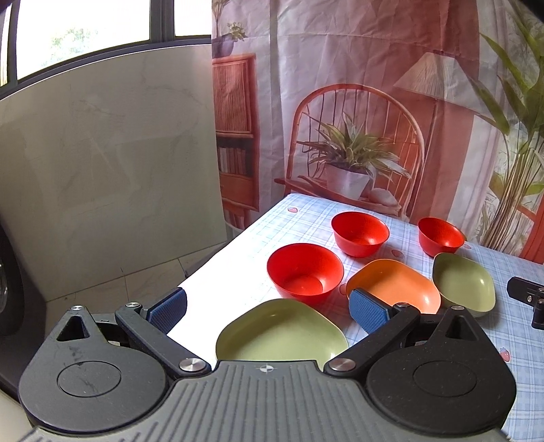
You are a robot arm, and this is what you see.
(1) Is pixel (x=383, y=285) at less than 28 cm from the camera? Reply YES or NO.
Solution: NO
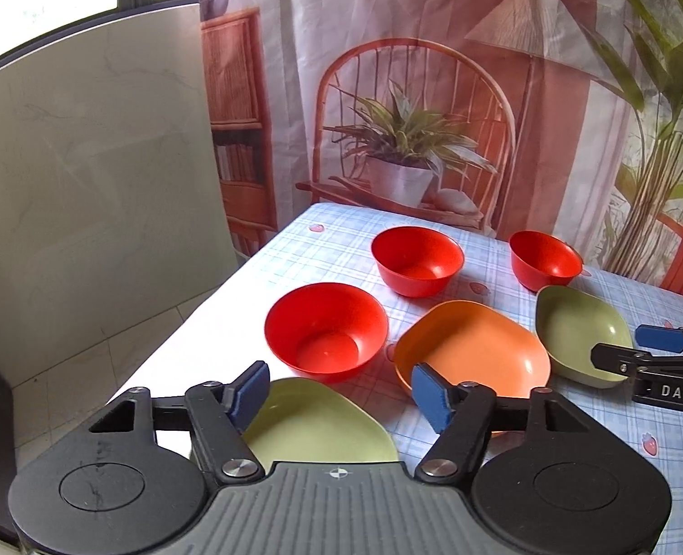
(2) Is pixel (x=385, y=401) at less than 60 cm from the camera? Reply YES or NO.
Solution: YES
